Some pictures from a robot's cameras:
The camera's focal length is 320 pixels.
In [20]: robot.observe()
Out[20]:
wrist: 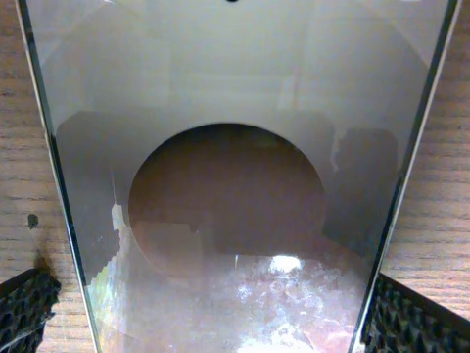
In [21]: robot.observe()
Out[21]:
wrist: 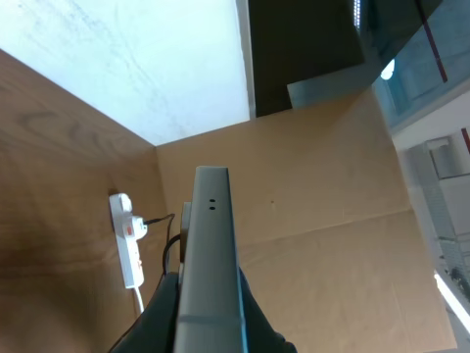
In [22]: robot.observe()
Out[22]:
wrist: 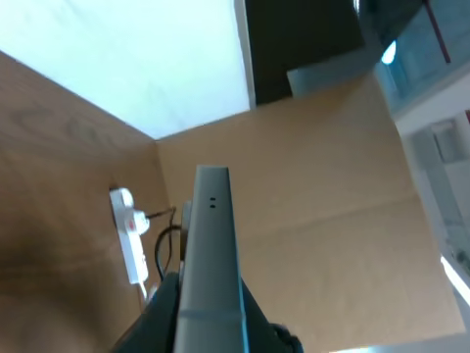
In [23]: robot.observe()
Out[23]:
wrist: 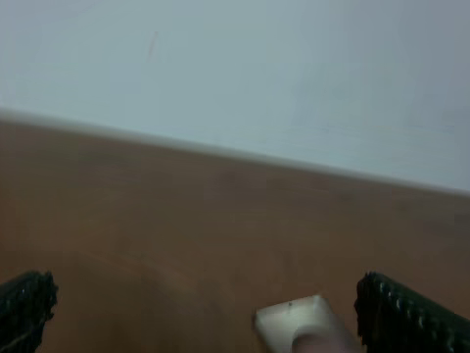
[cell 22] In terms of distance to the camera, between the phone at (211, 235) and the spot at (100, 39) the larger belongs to the spot at (100, 39).
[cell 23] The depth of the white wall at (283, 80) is 56.0 cm.
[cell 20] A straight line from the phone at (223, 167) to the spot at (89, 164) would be 3.1 cm long.
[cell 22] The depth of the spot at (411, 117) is 247.3 cm.
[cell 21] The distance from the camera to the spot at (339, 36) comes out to 82.1 cm.
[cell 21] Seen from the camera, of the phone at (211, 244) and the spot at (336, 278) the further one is the spot at (336, 278).
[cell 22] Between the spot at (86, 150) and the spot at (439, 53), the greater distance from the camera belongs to the spot at (439, 53).
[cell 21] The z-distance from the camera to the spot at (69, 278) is 48.5 cm.
